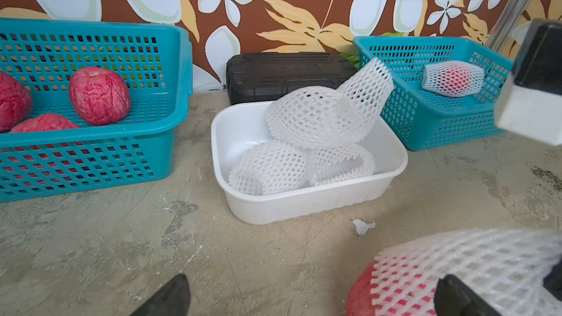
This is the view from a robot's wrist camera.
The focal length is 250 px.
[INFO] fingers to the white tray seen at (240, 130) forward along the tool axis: 27.5 cm
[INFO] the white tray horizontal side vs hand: Left
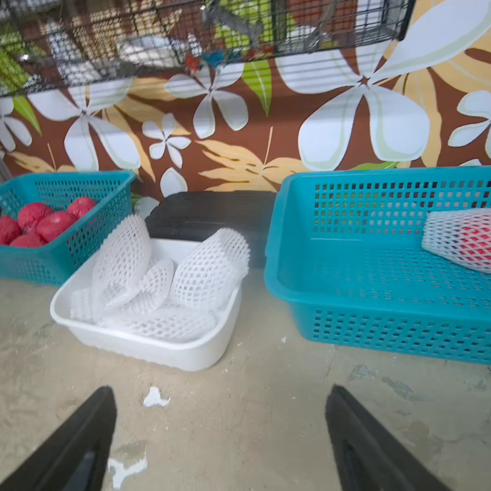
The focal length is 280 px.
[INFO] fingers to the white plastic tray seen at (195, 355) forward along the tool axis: 14.7 cm
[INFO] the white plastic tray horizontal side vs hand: Left
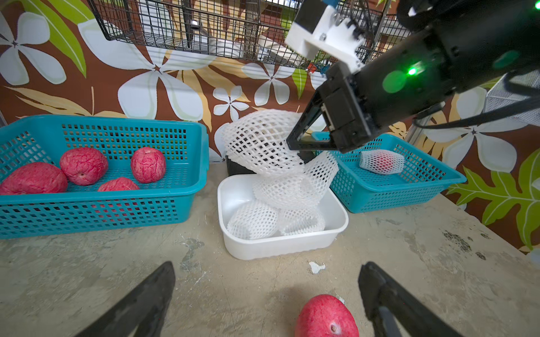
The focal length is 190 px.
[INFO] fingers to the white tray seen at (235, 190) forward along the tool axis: 28.4 cm
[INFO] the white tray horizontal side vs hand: Left
